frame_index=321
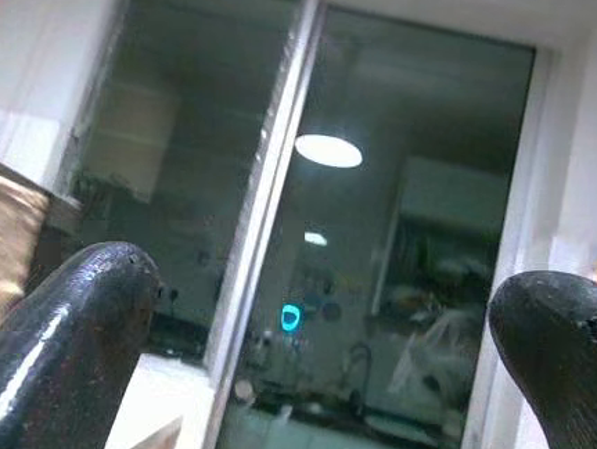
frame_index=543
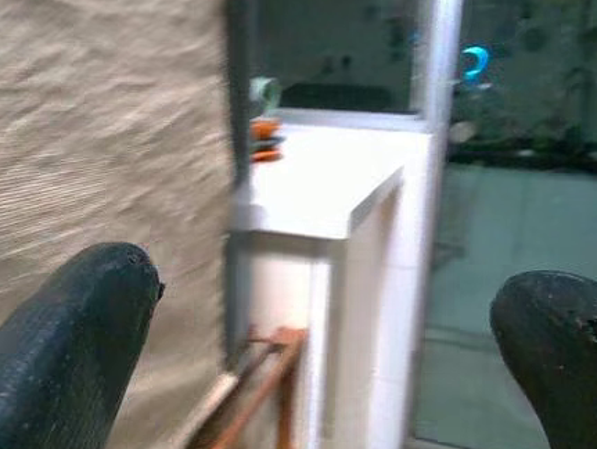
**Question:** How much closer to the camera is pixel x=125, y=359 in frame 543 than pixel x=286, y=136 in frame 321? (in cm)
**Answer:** 120.1

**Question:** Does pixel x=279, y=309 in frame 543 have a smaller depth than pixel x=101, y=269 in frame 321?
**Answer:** no

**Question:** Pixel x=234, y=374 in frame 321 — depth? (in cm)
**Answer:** 124.7

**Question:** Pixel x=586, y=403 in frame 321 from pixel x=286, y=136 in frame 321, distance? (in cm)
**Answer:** 123.8

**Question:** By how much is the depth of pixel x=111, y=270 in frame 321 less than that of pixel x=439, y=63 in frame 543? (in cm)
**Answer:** 93.9

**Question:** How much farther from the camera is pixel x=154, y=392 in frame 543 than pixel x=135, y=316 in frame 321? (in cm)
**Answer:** 29.0

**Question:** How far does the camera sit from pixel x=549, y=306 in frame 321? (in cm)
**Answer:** 8.6

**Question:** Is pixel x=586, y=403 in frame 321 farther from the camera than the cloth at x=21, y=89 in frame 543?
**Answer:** no

